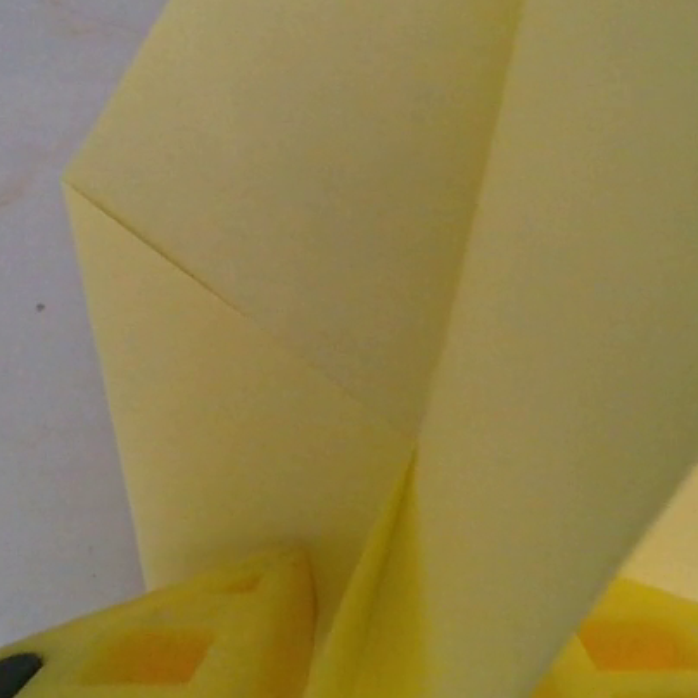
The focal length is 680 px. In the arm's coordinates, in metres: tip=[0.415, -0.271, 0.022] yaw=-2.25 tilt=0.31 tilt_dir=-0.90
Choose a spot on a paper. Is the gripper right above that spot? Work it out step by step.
Paper: at (377, 234)
Spot straight below the gripper: (399, 580)
Error right in the image ~ -0.002 m
Error up in the image ~ 0.047 m
Image right, in the arm's axes = (cos(yaw), sin(yaw)) = (cos(-2.25), sin(-2.25)) = (-0.628, -0.778)
Image up, in the arm's axes = (-sin(yaw), cos(yaw)) = (0.778, -0.628)
Move = error right * image right + error up * image up = -0.002 * (-0.628, -0.778) + 0.047 * (0.778, -0.628) = (0.038, -0.028) m
Target = tip + move = (0.415, -0.271) + (0.038, -0.028) = (0.453, -0.299) m
Distance to move = sqrt(0.038**2 + (-0.028)**2) = 0.047 m
Lined up (within 0.02 m)? 0.047 >= 0.02, so no
